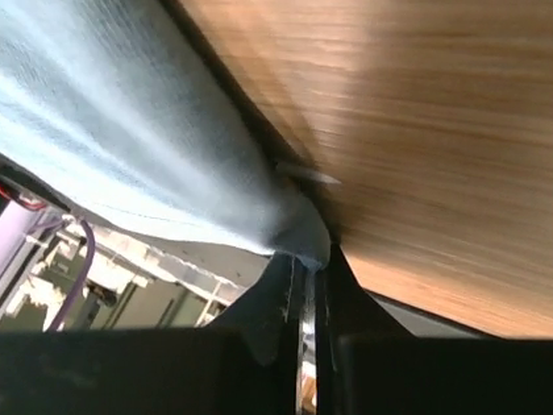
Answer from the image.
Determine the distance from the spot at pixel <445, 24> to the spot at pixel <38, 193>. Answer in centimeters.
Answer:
46.6 cm
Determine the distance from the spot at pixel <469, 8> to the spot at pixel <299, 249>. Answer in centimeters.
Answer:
8.1 cm
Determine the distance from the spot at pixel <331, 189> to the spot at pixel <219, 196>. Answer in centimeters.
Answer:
2.3 cm
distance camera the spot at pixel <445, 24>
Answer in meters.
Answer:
0.046 m
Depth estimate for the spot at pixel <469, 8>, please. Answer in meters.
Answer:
0.042 m
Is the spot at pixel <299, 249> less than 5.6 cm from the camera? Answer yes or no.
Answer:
No
